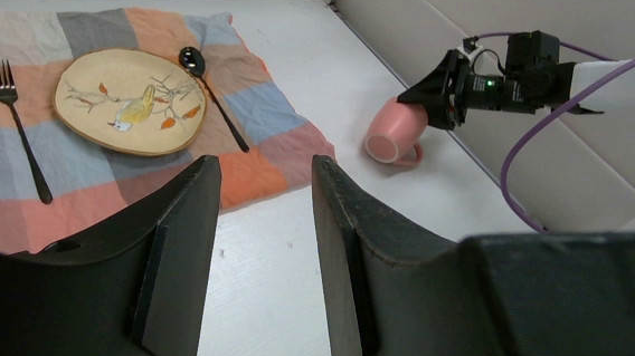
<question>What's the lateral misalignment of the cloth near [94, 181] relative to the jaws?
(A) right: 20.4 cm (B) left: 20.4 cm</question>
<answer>(B) left: 20.4 cm</answer>
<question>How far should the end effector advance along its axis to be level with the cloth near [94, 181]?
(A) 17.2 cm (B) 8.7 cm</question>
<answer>(A) 17.2 cm</answer>
